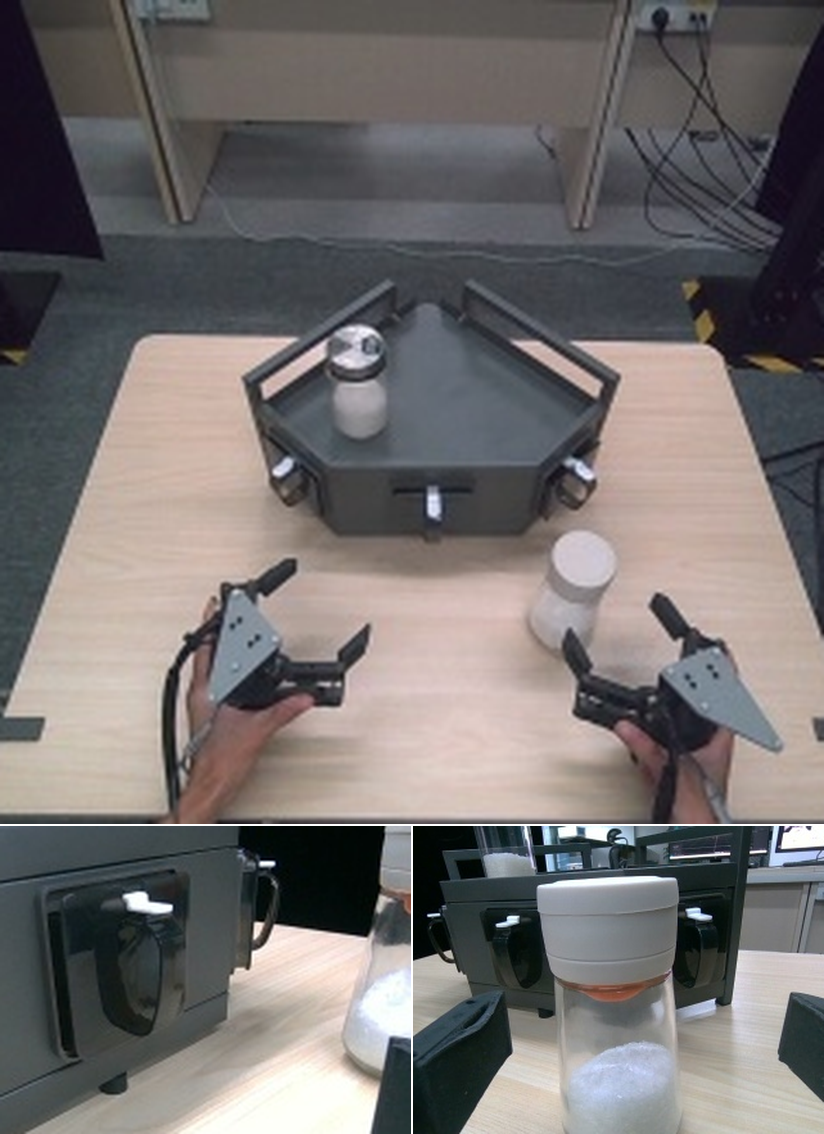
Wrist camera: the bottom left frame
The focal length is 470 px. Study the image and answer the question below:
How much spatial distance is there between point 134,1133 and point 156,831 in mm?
141

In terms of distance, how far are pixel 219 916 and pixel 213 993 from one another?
4.8 cm

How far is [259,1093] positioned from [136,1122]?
0.068m

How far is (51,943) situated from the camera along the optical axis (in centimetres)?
18.5

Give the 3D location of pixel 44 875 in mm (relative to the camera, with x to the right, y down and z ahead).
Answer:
(-64, -42, 183)

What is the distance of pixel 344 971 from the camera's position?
0.468 m

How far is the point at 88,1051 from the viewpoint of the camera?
0.209 m

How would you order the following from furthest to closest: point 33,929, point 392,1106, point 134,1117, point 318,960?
1. point 318,960
2. point 134,1117
3. point 33,929
4. point 392,1106

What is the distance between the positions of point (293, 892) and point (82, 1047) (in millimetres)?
945

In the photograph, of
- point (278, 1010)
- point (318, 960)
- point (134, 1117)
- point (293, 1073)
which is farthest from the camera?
point (318, 960)

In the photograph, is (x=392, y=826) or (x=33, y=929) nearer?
(x=33, y=929)

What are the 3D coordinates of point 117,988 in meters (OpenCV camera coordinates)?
(-0.039, 0.004, 0.209)

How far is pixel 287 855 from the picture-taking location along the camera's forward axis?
1087 millimetres

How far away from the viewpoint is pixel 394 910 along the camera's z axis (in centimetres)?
24.8

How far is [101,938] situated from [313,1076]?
0.477ft

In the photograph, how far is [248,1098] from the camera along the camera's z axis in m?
0.248

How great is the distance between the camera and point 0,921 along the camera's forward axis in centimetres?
17.0

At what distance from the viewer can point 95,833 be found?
19.8 cm

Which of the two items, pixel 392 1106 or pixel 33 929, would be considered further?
pixel 33 929

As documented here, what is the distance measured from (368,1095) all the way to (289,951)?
0.294 metres

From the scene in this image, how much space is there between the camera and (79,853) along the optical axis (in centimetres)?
19.4

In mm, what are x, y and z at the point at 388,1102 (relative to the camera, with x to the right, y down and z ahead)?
(34, 24, 99)
